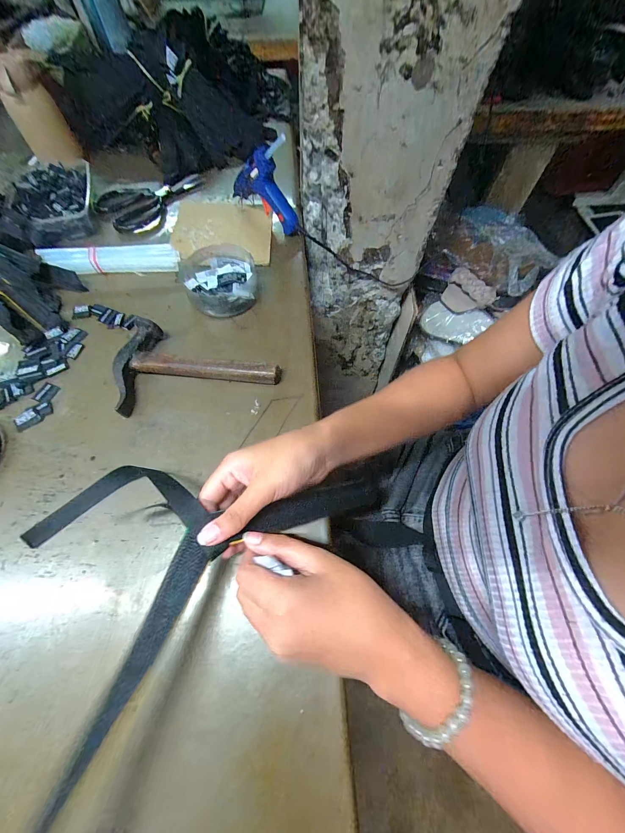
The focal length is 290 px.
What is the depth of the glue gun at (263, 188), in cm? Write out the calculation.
Edge pixels: (277, 137), (294, 236)
Actual span: about 15.3 cm
Span in the image = sqrt((294 - 277)^2 + (236 - 137)^2) = 100 px
Depth = focal length * actual span / span in the image = 290 * 15.3 / 100 = 44.4 cm
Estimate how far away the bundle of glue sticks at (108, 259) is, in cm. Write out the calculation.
Edge pixels: (42, 260), (179, 256)
Actual span: about 19.9 cm
Span in the image = sqrt((179 - 42)^2 + (260 - 256)^2) = 137 px
Depth = focal length * actual span / span in the image = 290 * 19.9 / 137 = 42.1 cm
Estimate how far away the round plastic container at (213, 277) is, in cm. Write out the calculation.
Edge pixels: (178, 276), (257, 276)
Actual span: about 10.7 cm
Span in the image = 257 - 178 = 79 px
Depth = focal length * actual span / span in the image = 290 * 10.7 / 79 = 39.3 cm
